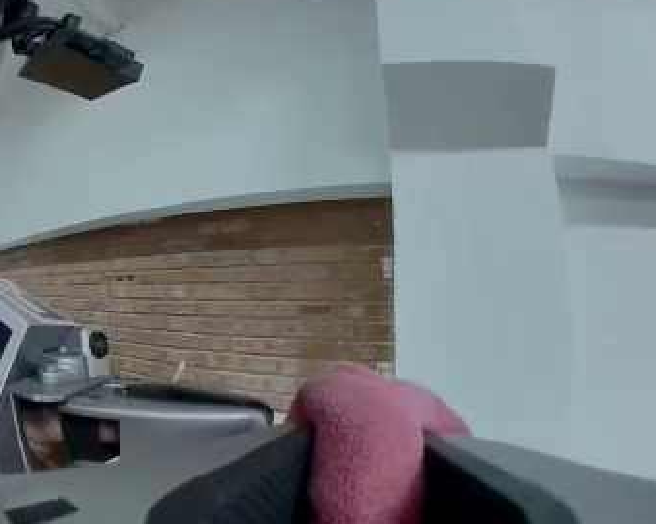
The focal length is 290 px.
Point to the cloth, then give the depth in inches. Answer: (358,482), 2.5 inches
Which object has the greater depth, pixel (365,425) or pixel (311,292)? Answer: Pixel (311,292).
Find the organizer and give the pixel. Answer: I can't find the organizer in this picture.
